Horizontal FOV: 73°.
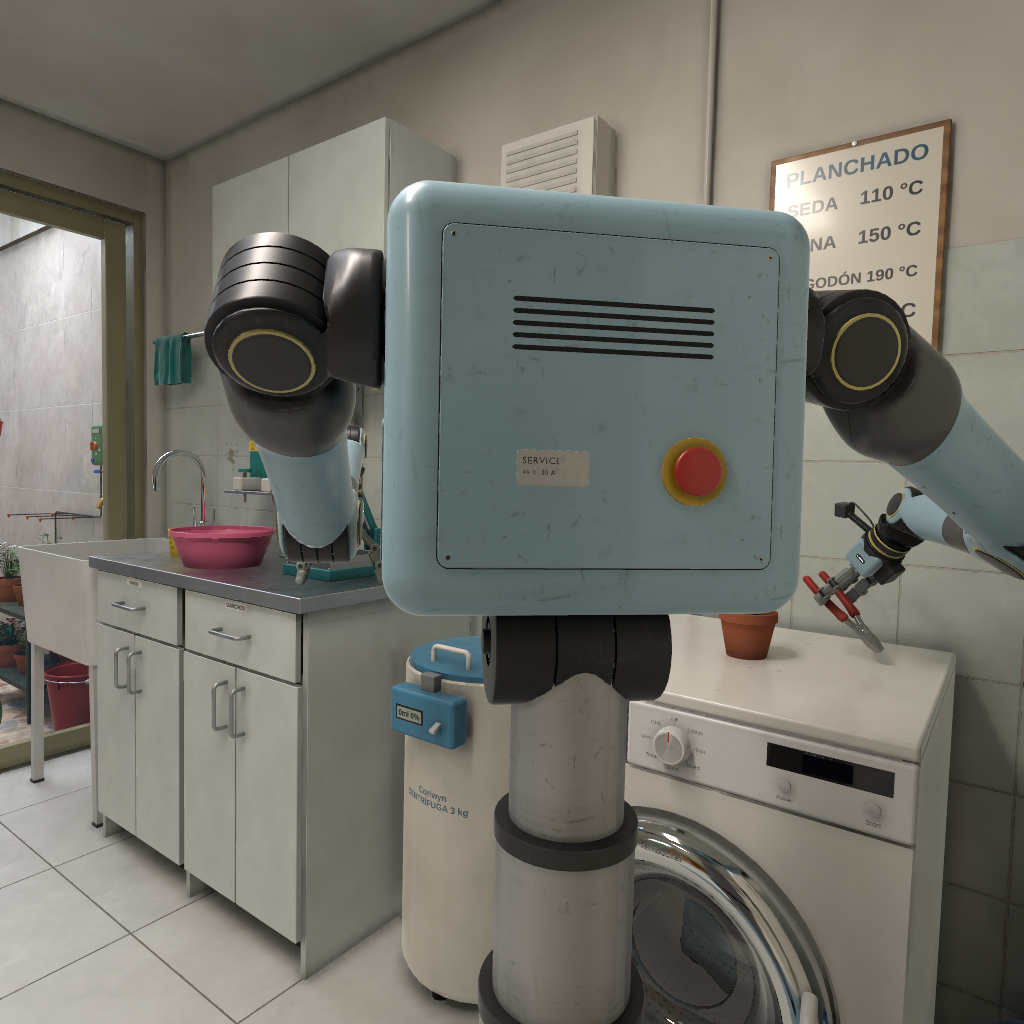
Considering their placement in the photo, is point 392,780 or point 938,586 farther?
point 392,780

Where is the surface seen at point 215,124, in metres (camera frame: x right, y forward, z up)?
(-1.113, 2.599, 1.454)

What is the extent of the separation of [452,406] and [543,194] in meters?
0.16

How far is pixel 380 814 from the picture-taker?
173.5 cm

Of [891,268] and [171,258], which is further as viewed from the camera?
[171,258]

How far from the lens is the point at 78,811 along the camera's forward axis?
2.31 metres

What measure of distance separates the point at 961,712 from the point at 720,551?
112.8 cm

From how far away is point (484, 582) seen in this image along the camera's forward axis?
1.522 ft

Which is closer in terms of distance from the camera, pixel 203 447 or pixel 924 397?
pixel 924 397

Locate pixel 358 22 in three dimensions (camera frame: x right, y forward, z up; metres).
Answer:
(-0.440, 1.986, 1.403)

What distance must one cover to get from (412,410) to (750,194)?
1351 mm

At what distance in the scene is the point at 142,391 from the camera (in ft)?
9.56

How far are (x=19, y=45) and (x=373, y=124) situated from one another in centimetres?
129.0

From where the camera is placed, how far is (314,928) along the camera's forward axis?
1.58 metres

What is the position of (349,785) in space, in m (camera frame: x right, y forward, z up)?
(-0.386, 1.647, -0.650)

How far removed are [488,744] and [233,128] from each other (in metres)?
2.49

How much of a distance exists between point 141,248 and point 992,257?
2978 millimetres

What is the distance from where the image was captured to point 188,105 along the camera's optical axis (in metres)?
2.47

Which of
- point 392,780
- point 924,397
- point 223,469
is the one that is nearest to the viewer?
point 924,397

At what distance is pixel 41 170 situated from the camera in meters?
2.56

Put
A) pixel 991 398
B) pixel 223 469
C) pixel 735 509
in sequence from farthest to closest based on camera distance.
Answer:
1. pixel 223 469
2. pixel 991 398
3. pixel 735 509

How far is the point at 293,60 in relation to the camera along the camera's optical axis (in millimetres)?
2179

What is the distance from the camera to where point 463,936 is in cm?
146.1
